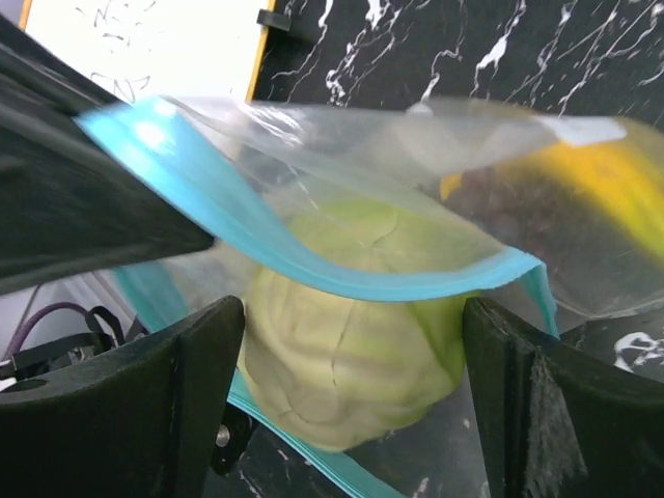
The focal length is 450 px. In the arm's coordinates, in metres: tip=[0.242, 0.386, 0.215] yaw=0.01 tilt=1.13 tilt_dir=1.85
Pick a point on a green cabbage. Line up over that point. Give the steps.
Green cabbage: pixel (352, 332)
Going straight down, the gripper lands at: (352, 305)
Error right in the picture ~ 0.010 m
Error up in the picture ~ -0.009 m
Picture right, in the arm's axes = (cos(yaw), sin(yaw)) = (cos(0.01), sin(0.01)) = (1.000, 0.010)
Picture up, in the arm's axes = (-sin(yaw), cos(yaw)) = (-0.010, 1.000)
Move = error right * picture right + error up * picture up = 0.010 * (1.000, 0.010) + (-0.009) * (-0.010, 1.000) = (0.010, -0.009) m
Goal = tip + move = (0.242, 0.386) + (0.010, -0.009) = (0.252, 0.377) m
Length of the move = sqrt(0.010**2 + (-0.009)**2) = 0.013 m
Already lined up (within 0.02 m)? 0.013 < 0.02, so yes
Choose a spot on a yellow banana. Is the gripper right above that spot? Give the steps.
Yellow banana: pixel (633, 208)
Going straight down, the gripper lands at: (352, 305)
Error right in the picture ~ 0.091 m
Error up in the picture ~ 0.067 m
Picture right, in the arm's axes = (cos(yaw), sin(yaw)) = (cos(0.01), sin(0.01)) = (1.000, 0.010)
Picture up, in the arm's axes = (-sin(yaw), cos(yaw)) = (-0.010, 1.000)
Move = error right * picture right + error up * picture up = 0.091 * (1.000, 0.010) + 0.067 * (-0.010, 1.000) = (0.090, 0.068) m
Goal = tip + move = (0.242, 0.386) + (0.090, 0.068) = (0.332, 0.454) m
Length of the move = sqrt(0.090**2 + 0.068**2) = 0.113 m
Lined up (within 0.02 m)? 0.113 >= 0.02, so no
